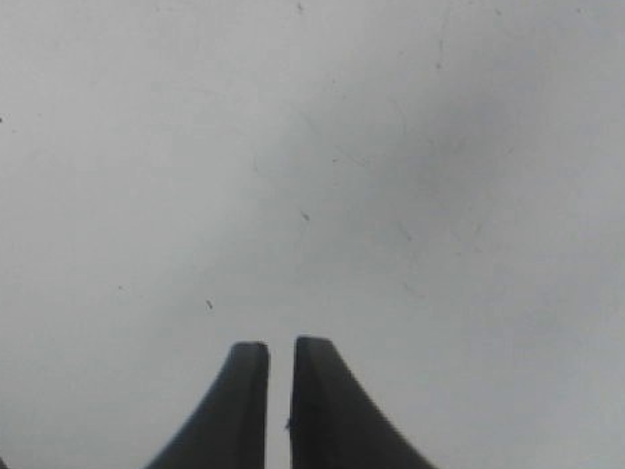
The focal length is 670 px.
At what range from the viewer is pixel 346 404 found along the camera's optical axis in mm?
93

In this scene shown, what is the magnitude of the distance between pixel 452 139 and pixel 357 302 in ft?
0.259

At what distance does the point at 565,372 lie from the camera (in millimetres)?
312

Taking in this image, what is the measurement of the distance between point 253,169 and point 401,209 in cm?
6.5

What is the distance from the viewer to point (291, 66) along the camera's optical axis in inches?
10.25

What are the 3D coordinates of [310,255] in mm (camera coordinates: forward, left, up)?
(279, 1, -9)

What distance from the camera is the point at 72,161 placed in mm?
255

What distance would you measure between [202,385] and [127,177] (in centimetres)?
9.4

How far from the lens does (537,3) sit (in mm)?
270

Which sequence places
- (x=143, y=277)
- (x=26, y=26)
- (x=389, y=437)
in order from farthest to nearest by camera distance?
(x=143, y=277), (x=26, y=26), (x=389, y=437)

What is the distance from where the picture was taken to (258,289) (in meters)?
0.279

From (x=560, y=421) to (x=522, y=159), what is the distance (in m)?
0.124

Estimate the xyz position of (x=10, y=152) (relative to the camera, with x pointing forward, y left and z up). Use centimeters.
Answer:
(25.0, 11.5, 3.1)

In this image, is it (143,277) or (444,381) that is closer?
(143,277)

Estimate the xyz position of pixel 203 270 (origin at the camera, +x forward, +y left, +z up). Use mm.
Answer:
(273, 45, -15)

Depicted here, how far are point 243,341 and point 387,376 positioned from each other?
6.6cm

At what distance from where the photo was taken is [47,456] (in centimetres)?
28.1

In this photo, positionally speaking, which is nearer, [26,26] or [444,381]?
[26,26]

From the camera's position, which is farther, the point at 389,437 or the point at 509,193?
the point at 509,193

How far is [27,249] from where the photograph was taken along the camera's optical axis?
259 mm

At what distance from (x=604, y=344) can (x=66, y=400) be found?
0.237 m

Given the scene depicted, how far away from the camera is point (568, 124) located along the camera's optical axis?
28.4cm

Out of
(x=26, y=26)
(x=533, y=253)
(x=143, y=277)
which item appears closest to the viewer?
(x=26, y=26)
